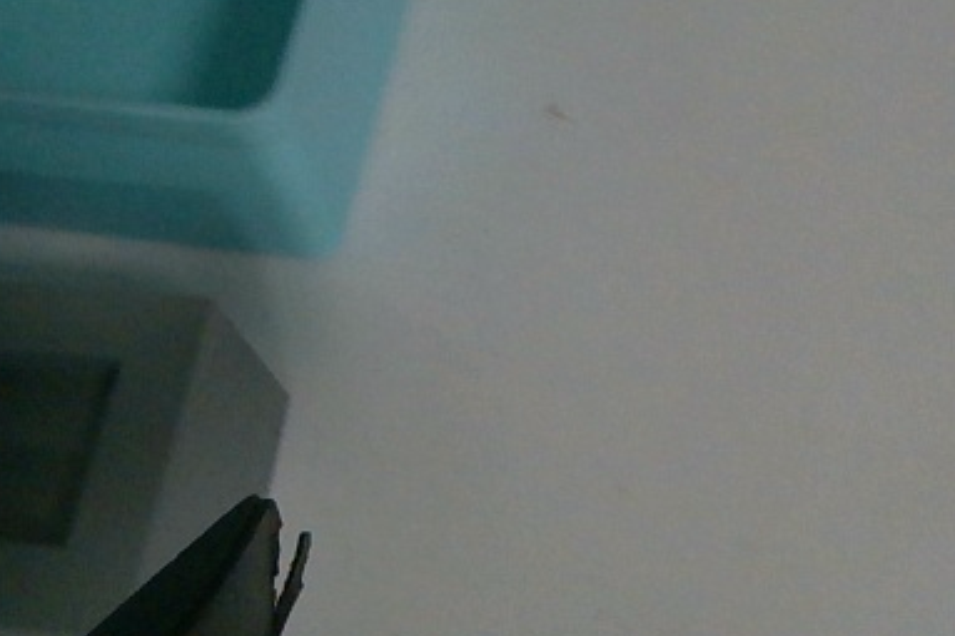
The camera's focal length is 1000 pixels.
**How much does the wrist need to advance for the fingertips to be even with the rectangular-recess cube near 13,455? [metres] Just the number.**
0.133

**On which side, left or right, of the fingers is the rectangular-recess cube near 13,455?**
left

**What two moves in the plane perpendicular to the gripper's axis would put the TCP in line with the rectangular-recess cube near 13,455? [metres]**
0.157 left, 0.105 down

